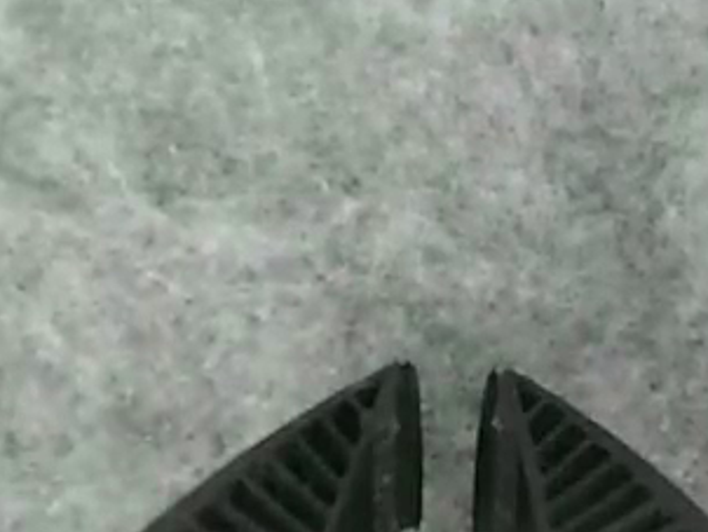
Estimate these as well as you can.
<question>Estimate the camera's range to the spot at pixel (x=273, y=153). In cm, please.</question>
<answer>Close to 12.7 centimetres.</answer>
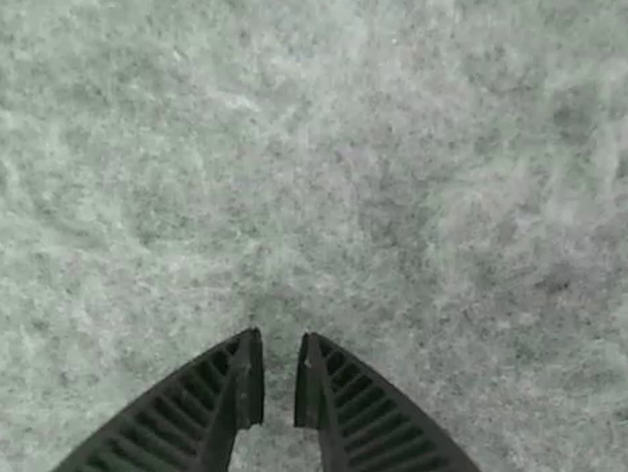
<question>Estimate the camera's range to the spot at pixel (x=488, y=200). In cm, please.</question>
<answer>Close to 13.6 centimetres.</answer>
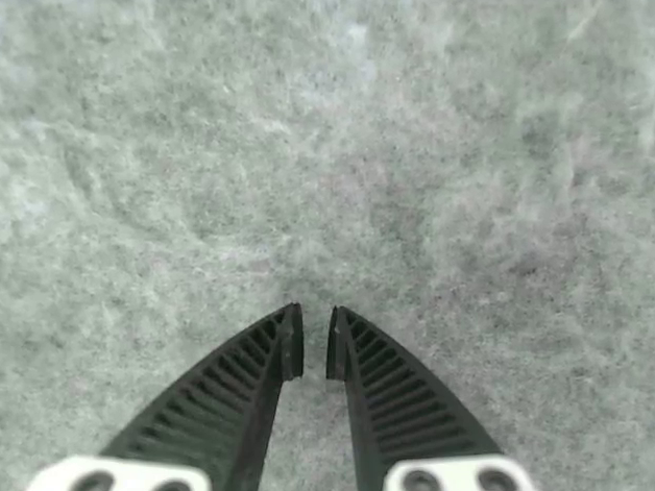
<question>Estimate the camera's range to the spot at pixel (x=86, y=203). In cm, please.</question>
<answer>Close to 12.1 centimetres.</answer>
